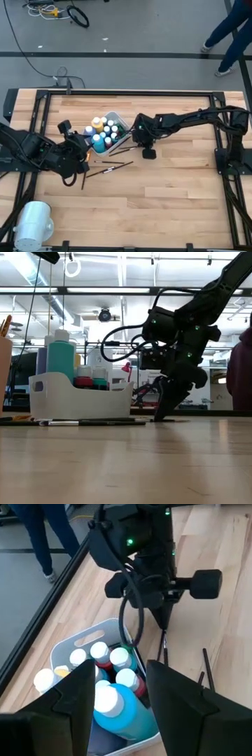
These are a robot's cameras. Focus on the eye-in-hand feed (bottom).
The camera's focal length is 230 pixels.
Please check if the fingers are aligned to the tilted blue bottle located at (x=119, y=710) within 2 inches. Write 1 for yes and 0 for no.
0
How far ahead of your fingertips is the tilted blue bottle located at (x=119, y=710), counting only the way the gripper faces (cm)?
about 8.8 centimeters
